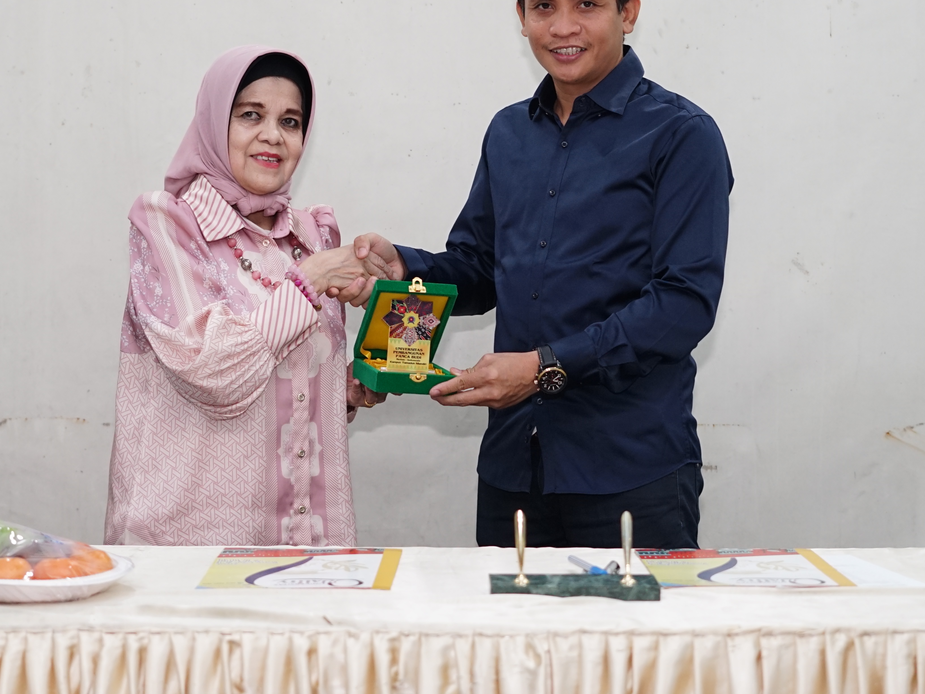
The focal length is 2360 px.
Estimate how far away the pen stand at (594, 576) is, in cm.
293.5
